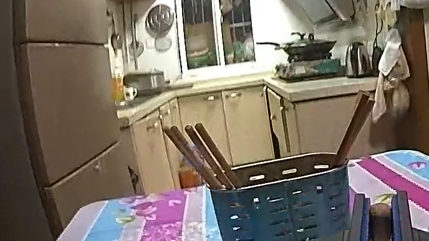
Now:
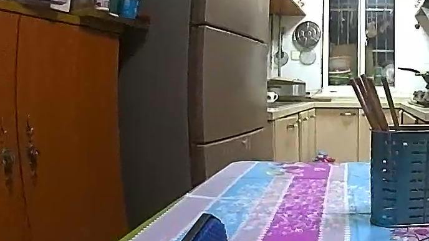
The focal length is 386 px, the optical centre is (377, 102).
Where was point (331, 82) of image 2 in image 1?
[190, 66]
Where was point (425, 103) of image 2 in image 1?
[288, 78]
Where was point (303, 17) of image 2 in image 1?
[154, 0]
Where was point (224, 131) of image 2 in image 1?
[71, 163]
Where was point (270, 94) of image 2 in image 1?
[129, 91]
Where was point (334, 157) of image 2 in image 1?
hidden
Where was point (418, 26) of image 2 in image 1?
out of view
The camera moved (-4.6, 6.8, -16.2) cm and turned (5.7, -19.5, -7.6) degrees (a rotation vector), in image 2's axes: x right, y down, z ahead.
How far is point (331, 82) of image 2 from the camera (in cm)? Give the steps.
Same point in image 1: (190, 66)
Lens distortion: too large to triangulate
Depth by eye: about 397.3 cm
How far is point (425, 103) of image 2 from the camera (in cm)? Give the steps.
Same point in image 1: (288, 78)
Lens distortion: small
With the camera's turn undone = (288, 78) rotated by (-5.7, 19.5, 7.6) degrees = (422, 114)
Disparity in y = 114 - 103 = 11 px
Pixels from centre = 114 - 102 = 12 px
Depth = (focal length * move down - pixels from centre * move ahead) / disparity = (386 * 6.8 - 12 * (-16.2)) / 11 = (2624.8 - (-194.4)) / 11 = 2819.2 / 11 = 256.3 cm
